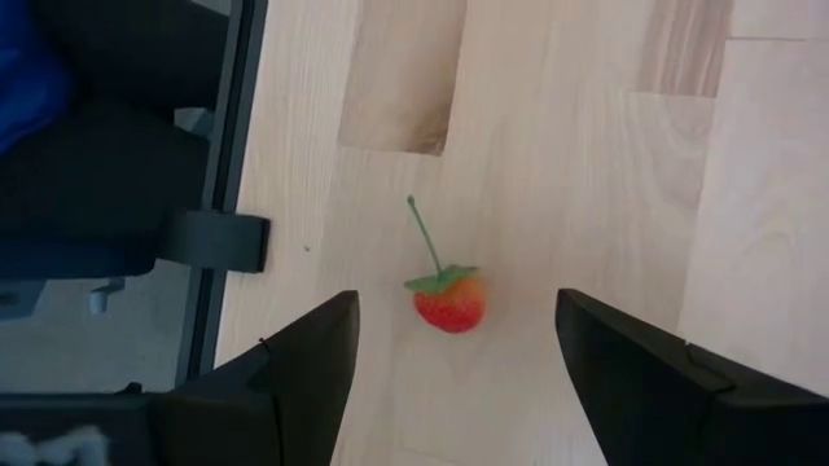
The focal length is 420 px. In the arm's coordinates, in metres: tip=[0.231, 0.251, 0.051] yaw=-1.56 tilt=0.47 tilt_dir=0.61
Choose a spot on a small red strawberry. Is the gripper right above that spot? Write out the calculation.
Small red strawberry: at (450, 291)
Going straight down, the gripper lands at: (479, 288)
Gap right in the image ≈ -0.009 m
Gap up in the image ≈ -0.001 m
Image right, in the arm's axes = (cos(yaw), sin(yaw)) = (cos(-1.56), sin(-1.56)) = (0.011, -1.000)
Image up, in the arm's axes = (-sin(yaw), cos(yaw)) = (1.000, 0.011)
Move = gap right · image right + gap up · image up = -0.009 · (0.011, -1.000) + (-0.001) · (1.000, 0.011) = (-0.001, 0.009) m
Target = tip + move = (0.231, 0.251) + (-0.001, 0.009) = (0.230, 0.260) m
Length of the move = √((-0.001)² + 0.009²) = 0.009 m
Lined up (within 0.02 m)? 0.009 < 0.02, so yes
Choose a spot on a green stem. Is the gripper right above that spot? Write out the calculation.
Green stem: at (409, 199)
Going straight down, the gripper lands at: (479, 288)
Gap right in the image ≈ -0.030 m
Gap up in the image ≈ 0.034 m
Image right, in the arm's axes = (cos(yaw), sin(yaw)) = (cos(-1.56), sin(-1.56)) = (0.011, -1.000)
Image up, in the arm's axes = (-sin(yaw), cos(yaw)) = (1.000, 0.011)
Move = gap right · image right + gap up · image up = -0.030 · (0.011, -1.000) + 0.034 · (1.000, 0.011) = (0.034, 0.030) m
Target = tip + move = (0.231, 0.251) + (0.034, 0.030) = (0.265, 0.281) m
Length of the move = √(0.034² + 0.030²) = 0.045 m
Lined up (within 0.02 m)? 0.045 ≥ 0.02, so no
